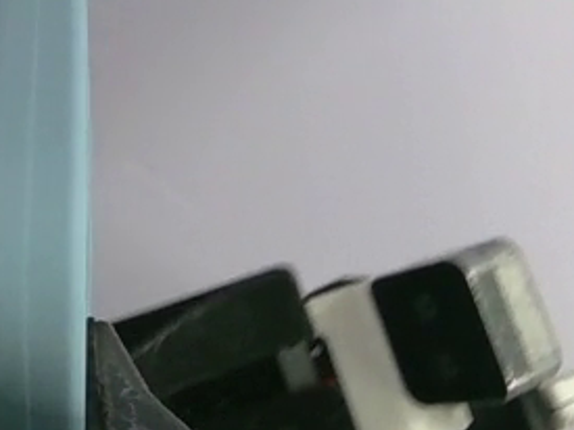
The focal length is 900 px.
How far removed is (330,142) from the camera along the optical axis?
2.634ft

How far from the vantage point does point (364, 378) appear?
0.290 m

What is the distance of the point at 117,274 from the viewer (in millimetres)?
825

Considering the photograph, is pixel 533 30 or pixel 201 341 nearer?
pixel 201 341

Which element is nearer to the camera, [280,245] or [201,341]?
[201,341]

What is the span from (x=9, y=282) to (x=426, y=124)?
0.737m

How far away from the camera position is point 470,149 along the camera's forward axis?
0.807m

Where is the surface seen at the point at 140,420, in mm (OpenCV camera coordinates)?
(-16, 22, 95)

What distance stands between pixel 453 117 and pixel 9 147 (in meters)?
0.736

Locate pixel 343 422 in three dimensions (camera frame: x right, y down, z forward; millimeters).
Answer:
(15, 62, 277)

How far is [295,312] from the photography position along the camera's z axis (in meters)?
0.269

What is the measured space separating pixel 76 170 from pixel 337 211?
73.0 centimetres

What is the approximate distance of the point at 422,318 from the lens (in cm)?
28.4

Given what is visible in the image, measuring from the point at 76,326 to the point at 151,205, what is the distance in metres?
0.735

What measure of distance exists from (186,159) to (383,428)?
0.541 m

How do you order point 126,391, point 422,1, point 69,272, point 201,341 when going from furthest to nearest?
point 422,1, point 201,341, point 126,391, point 69,272

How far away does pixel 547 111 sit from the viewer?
80.2cm

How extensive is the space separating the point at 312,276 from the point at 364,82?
0.575ft

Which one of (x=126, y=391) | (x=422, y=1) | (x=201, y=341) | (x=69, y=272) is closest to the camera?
(x=69, y=272)

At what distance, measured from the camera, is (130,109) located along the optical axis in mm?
795

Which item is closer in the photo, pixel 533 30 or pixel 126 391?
pixel 126 391

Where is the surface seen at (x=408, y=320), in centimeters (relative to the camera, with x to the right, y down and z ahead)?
(3.5, 3.2, 28.8)

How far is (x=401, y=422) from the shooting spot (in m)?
0.292
